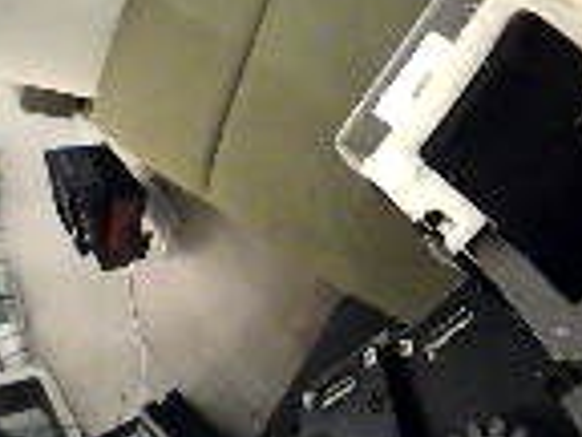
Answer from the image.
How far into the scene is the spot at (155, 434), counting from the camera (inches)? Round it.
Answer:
10 in
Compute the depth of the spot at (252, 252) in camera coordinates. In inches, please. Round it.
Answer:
44 in
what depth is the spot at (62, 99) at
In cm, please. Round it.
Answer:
151 cm
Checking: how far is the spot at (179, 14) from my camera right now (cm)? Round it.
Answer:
57 cm
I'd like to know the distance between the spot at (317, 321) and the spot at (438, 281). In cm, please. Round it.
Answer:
70 cm
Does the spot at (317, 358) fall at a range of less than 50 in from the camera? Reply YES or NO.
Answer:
YES
